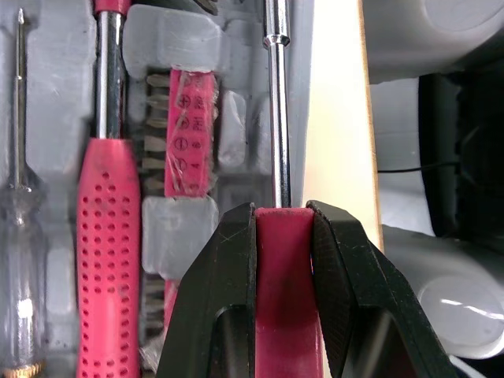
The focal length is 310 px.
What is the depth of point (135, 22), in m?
0.11
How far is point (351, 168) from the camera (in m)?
0.15
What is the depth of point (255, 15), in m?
0.12
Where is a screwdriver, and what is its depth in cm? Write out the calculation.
Location: (109, 185)
Edge pixels: (79, 189), (138, 189)
Size in pixels = 138 - 79 = 59 px
Actual size: about 2.0 cm
Depth = focal length * actual size / size in pixels = 310 * 2.0 / 59 = 10.5 cm
